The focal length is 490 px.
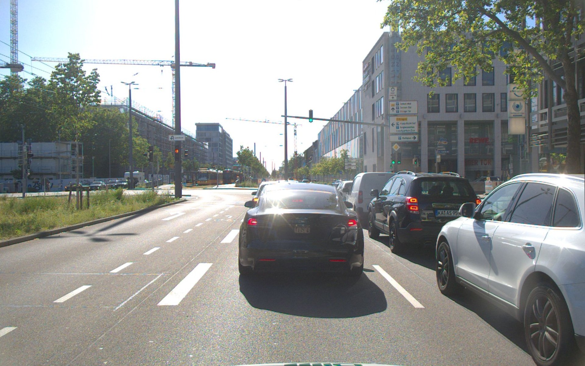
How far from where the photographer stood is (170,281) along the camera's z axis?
24.1ft

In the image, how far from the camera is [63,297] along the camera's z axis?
6195 mm

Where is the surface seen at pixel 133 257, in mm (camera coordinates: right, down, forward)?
(-3135, 1411, 9432)

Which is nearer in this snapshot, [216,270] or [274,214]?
[274,214]

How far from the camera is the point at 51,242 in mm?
11538

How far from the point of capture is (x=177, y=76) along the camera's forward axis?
1351 inches

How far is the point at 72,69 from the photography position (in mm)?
19011

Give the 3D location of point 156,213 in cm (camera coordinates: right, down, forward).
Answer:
(-601, 135, 2099)

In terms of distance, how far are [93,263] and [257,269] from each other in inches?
133

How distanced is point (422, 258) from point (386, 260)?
3.11 feet

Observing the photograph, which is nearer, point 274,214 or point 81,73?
point 274,214

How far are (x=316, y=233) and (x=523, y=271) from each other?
309cm

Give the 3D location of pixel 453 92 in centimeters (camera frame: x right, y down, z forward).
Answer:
(2200, -1168, 6918)

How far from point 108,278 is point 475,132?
7146cm

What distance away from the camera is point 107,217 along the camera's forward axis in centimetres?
1732

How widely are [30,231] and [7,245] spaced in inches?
73.2

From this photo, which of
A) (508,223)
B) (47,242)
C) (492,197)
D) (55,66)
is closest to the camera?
(508,223)

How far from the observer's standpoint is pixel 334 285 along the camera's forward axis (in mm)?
7153

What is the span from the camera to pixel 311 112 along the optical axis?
113ft

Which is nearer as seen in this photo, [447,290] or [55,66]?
[447,290]

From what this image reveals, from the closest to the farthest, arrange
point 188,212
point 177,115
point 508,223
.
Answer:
point 508,223, point 188,212, point 177,115

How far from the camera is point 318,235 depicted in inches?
280

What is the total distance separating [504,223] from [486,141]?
68.5 metres
